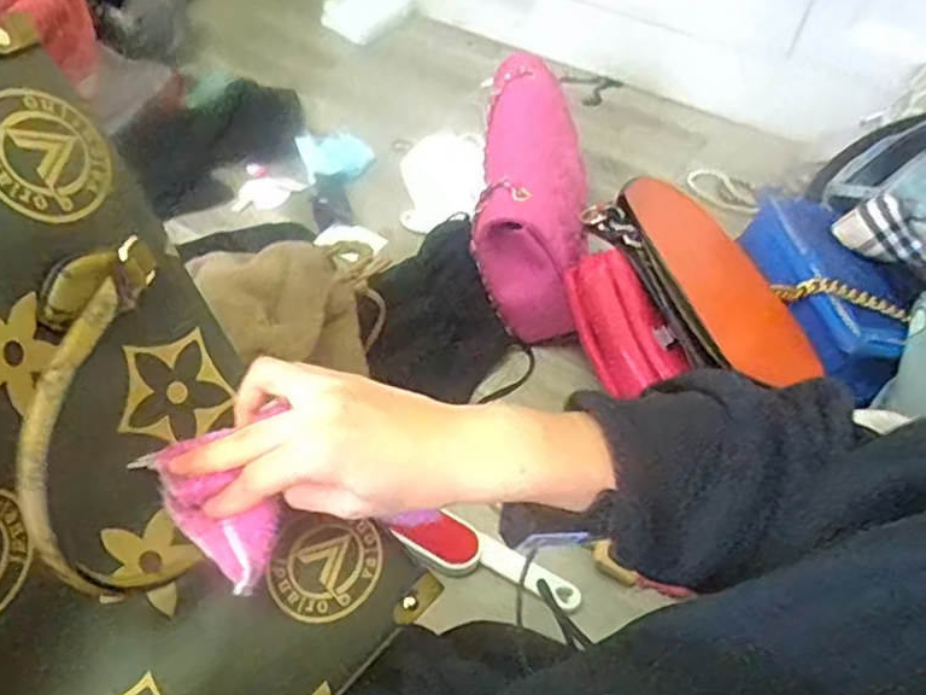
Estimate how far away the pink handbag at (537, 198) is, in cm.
86.7
